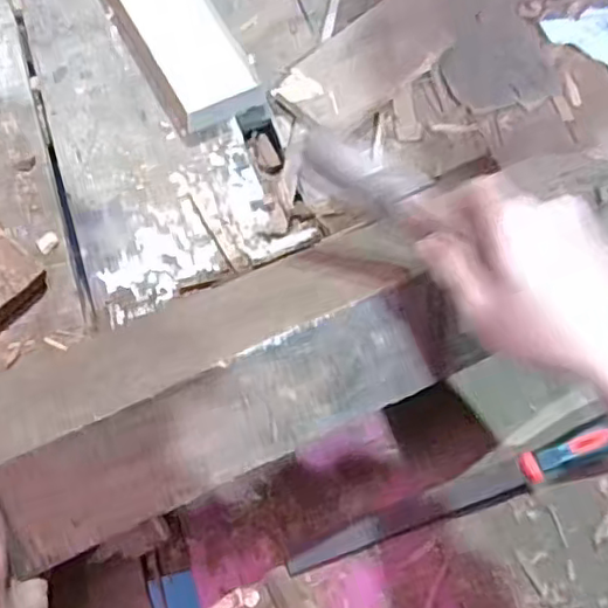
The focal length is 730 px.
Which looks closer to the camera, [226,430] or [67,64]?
[226,430]

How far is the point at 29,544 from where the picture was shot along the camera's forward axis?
418 mm

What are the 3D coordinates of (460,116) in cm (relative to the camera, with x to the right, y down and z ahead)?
(15.3, -18.7, 73.4)

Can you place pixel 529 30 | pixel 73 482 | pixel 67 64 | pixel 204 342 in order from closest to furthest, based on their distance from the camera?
pixel 73 482
pixel 204 342
pixel 67 64
pixel 529 30

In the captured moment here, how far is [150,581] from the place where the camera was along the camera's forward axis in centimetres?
54.7

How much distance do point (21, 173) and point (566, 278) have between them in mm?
503

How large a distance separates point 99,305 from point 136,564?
20.9cm

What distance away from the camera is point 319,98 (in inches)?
27.10

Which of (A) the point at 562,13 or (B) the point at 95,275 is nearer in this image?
(B) the point at 95,275

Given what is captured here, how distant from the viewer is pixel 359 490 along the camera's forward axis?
0.589 meters

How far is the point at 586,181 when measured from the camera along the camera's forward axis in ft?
1.817

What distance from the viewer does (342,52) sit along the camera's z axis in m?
0.732

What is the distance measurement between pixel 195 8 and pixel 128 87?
0.103 meters

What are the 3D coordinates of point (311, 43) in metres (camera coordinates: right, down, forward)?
(0.007, -0.267, 0.739)

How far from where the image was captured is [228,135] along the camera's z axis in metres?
0.694

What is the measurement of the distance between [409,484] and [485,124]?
0.362 metres

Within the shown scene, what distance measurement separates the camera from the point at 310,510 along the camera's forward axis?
57.6cm

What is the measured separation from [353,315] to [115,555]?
26.1 centimetres

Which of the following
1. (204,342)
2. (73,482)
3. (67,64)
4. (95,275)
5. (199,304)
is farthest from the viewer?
(67,64)

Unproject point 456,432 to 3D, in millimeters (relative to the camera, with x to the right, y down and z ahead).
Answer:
(123, 104, 620)

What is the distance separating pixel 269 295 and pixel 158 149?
24.8 cm

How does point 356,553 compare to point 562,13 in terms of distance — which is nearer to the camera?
point 356,553

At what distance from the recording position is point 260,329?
0.456m
